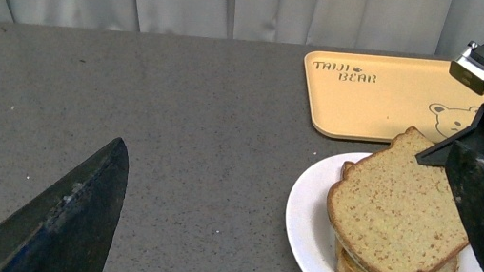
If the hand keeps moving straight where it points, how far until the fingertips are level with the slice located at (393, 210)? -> 6.3 in
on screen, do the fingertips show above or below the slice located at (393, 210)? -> Above
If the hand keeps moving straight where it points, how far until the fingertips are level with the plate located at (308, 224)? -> 6.8 in
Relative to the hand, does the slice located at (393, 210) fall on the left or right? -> Right
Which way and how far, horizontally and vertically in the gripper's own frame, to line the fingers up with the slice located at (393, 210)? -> 4.7 in to the right / 8.0 in down
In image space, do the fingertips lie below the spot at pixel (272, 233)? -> No
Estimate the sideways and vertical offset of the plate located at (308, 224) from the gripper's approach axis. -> 1.9 in to the right / 9.4 in down
